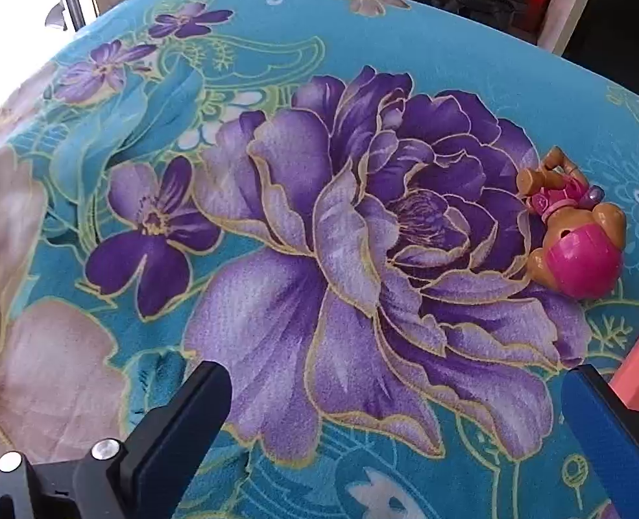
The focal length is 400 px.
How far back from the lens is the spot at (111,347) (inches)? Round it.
Approximately 6 inches.

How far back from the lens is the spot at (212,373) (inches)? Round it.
Approximately 4 inches.

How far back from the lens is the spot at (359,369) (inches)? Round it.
Approximately 6 inches.

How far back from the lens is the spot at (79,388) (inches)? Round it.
Approximately 5 inches.

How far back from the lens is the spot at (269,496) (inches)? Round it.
Approximately 5 inches.

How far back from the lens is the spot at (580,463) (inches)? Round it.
Approximately 5 inches.

